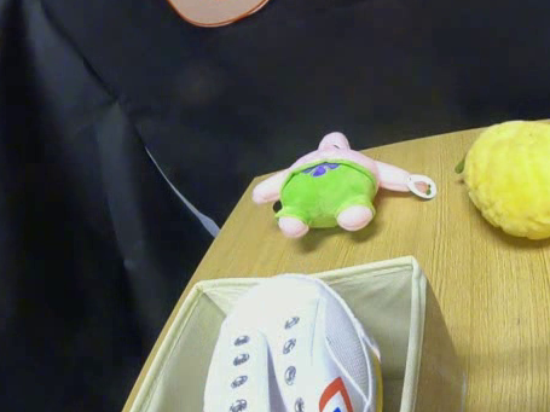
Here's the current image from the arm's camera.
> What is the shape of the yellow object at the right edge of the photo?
Approximately round
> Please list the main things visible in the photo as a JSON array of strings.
["pink and green plush toy", "yellow plush object", "white shoe", "fabric storage box", "wooden table", "black cloth"]
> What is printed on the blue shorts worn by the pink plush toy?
The shorts on the pink plush toy are green, not blue, and they bear a purple pattern.
> Which is closer to the camera if you compare the surface at x=16, y=239 and the plush toy seen at x=326, y=186?
the plush toy seen at x=326, y=186
